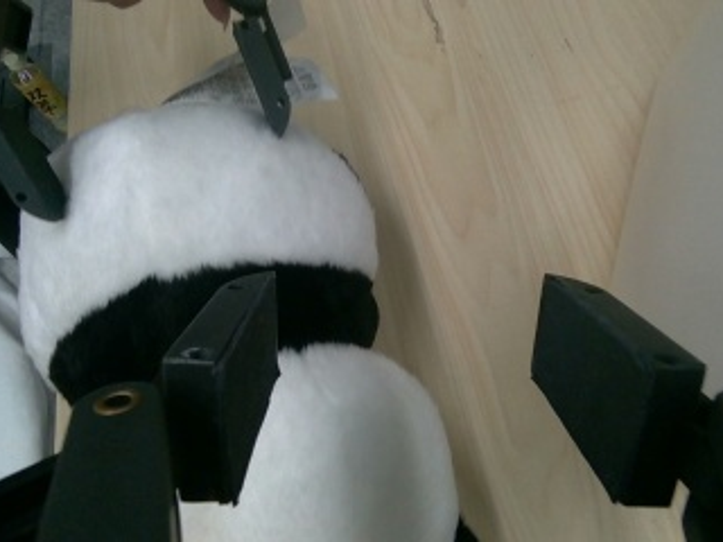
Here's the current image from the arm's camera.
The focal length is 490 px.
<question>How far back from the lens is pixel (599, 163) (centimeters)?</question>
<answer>29.1 centimeters from the camera.</answer>
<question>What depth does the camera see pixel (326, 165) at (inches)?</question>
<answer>7.4 inches, roughly.</answer>
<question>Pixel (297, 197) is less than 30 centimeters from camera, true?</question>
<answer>Yep</answer>
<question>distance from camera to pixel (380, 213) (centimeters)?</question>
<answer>It's 29.1 centimeters away.</answer>
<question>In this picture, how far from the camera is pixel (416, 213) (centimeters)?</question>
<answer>Looks like 28.9 centimeters.</answer>
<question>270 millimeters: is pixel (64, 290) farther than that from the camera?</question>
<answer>Nope</answer>
